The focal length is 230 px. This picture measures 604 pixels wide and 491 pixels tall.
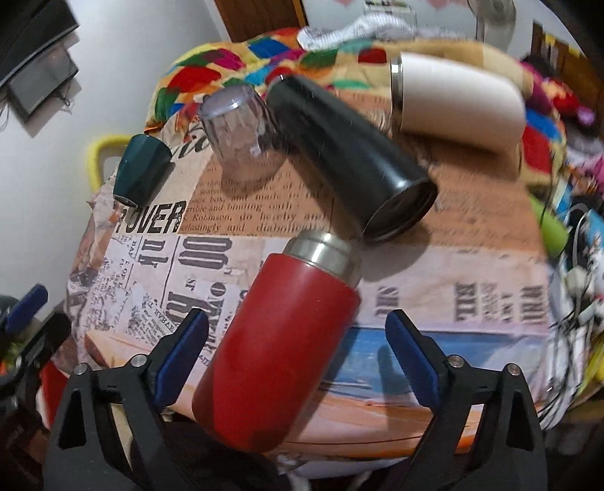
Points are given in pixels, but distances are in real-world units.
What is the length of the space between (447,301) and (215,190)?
23.6cm

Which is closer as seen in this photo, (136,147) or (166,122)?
(136,147)

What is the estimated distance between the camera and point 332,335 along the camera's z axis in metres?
0.110

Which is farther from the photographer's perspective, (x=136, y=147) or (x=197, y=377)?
(x=136, y=147)

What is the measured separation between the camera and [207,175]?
24.8 cm

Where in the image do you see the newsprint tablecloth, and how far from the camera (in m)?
(453, 302), 0.132 m

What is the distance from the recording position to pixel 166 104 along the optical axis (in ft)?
1.721

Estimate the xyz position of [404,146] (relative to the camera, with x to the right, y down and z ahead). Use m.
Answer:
(0.108, -0.102, 0.197)

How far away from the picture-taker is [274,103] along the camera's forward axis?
0.201m

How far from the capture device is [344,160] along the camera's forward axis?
0.137 meters

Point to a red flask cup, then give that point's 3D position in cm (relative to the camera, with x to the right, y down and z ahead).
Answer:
(279, 332), at (-0.7, 3.8, 10.3)

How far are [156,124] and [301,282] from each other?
2.755ft

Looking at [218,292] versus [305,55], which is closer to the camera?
[218,292]

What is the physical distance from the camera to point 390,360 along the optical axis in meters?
0.130

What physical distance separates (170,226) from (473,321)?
0.297 m

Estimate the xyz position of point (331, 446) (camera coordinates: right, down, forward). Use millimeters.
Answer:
(25, 132, 113)

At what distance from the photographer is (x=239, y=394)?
9.3cm

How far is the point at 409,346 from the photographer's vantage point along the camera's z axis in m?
0.080

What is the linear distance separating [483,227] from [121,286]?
1.230 ft
